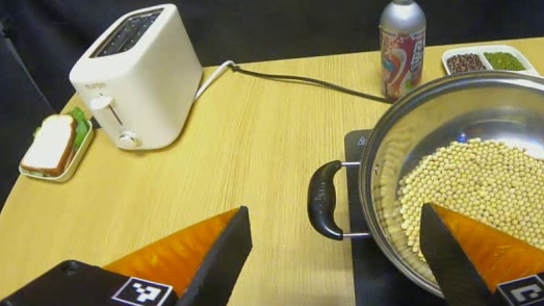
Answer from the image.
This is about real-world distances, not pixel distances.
* **the spot at (417, 168) distance from the spot at (460, 134):** 2.4 inches
* **the spot at (435, 211) depth estimate:** 5.4 inches
* **the spot at (460, 134) distance from viewpoint:** 11.3 inches
* **distance from the spot at (331, 105) to the spot at (305, 69):** 4.7 inches
* **est. distance the spot at (248, 17) to the spot at (501, 113):** 18.8 inches
* **farther-by the spot at (305, 69) vs the spot at (331, 105):** 3.1 inches
* **the spot at (501, 113) z distance from camera:** 10.6 inches
